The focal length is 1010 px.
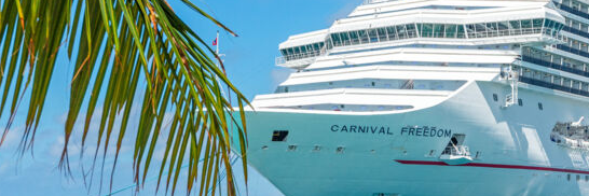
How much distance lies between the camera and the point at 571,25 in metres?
43.9

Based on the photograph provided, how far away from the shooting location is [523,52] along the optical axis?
134 feet

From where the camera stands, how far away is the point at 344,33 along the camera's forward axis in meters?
44.0

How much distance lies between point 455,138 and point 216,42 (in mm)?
10305

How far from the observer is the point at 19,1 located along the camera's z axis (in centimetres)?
208

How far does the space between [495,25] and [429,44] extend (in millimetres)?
3145

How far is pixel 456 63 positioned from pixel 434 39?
2271 mm

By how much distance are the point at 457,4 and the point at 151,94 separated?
42.4m

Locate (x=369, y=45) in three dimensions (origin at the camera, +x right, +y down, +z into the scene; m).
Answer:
(3.19, -2.22, 42.88)

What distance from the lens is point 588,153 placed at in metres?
42.1

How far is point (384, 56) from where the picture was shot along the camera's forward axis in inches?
1573

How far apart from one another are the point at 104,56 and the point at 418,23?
3989 cm

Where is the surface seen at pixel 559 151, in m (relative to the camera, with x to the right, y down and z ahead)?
(10.68, 2.15, 40.37)

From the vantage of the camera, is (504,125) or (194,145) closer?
(194,145)

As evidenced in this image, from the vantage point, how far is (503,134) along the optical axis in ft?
125

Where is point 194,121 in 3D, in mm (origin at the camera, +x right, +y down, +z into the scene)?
(-224, 52, 2263)

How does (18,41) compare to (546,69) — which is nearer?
(18,41)

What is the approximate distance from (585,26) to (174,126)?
1757 inches

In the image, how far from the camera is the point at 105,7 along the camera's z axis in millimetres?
2091

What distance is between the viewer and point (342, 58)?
134 feet
